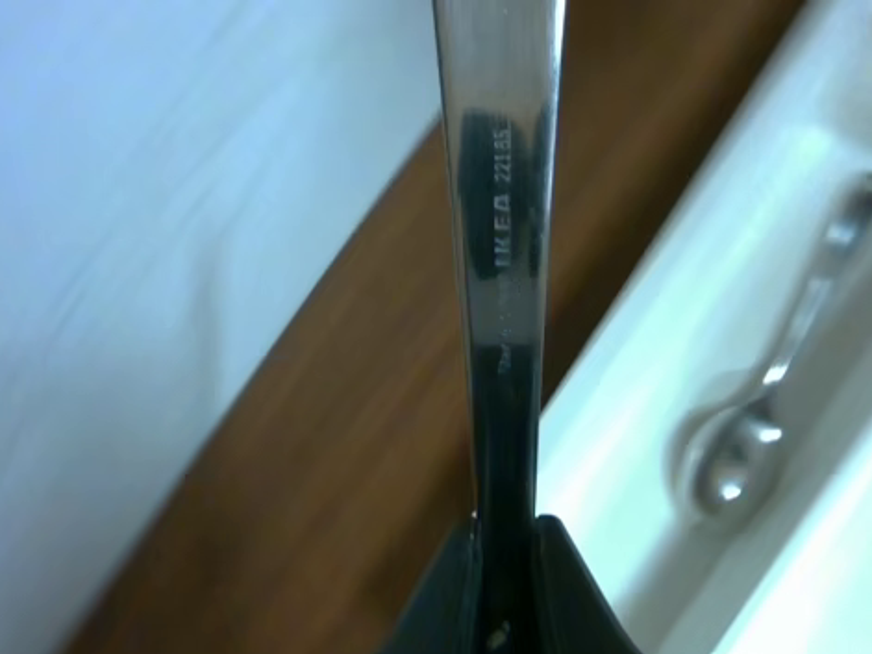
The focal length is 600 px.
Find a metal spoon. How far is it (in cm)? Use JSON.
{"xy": [730, 465], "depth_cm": 28.9}
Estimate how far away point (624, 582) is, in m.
0.297
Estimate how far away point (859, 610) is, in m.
0.265
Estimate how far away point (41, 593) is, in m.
0.365
